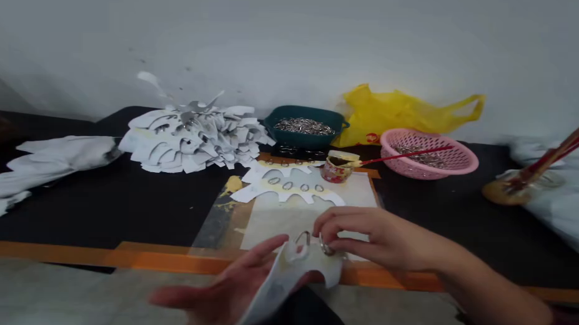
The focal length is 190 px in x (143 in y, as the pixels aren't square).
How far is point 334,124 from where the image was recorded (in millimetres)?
637

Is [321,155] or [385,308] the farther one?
[385,308]

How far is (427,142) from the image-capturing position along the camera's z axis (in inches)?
23.62

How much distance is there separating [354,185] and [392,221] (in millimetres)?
298

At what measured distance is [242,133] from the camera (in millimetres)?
475

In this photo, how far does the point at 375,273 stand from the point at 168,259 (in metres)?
0.325

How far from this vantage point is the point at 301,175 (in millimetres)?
473

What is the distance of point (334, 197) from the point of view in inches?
16.39

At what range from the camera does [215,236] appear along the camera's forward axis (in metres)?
0.324

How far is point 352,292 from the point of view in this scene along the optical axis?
0.900 m

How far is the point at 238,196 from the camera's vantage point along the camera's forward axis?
39.7cm

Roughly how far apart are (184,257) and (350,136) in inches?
21.19

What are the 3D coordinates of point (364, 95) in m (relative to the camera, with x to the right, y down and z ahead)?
(0.204, -0.241, 0.550)

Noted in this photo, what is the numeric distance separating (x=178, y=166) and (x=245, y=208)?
21.0 centimetres

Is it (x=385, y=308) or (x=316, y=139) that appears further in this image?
(x=385, y=308)

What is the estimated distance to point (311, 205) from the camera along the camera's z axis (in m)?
0.394

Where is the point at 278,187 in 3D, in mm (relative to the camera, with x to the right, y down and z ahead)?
(-24, 75, 431)

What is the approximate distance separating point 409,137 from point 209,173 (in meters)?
1.169

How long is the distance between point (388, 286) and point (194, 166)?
47.5cm

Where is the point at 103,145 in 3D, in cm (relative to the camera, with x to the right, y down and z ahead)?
(-40.5, -4.7, 43.2)
